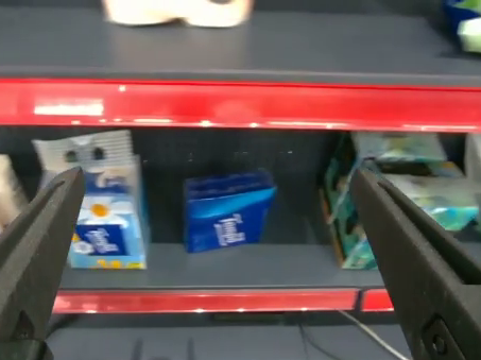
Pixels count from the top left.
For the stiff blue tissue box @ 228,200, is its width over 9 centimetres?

yes

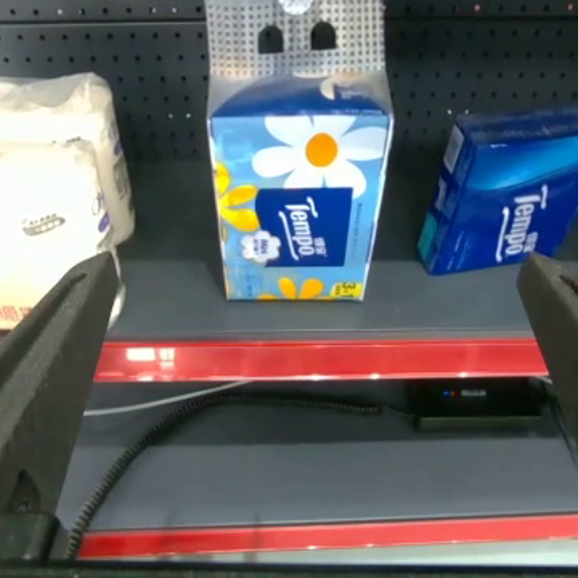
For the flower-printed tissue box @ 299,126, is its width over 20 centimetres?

no

